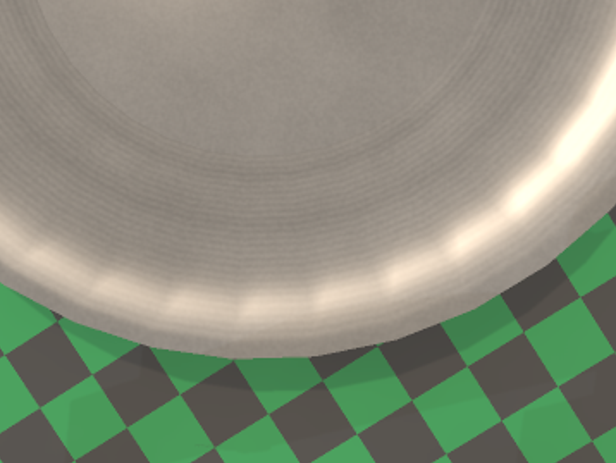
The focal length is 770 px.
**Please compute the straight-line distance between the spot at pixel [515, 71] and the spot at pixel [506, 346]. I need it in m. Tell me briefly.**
About 0.048 m apart.

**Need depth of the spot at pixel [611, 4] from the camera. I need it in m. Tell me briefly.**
0.125 m.

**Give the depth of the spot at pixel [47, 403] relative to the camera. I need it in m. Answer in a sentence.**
I'd estimate 0.138 m.

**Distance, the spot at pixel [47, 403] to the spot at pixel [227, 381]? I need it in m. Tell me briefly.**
Roughly 0.034 m in a straight line.

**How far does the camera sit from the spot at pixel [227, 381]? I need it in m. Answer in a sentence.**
It's roughly 0.139 m from the lens.

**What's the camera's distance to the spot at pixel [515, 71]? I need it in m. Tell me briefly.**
Roughly 0.129 m from the viewpoint.

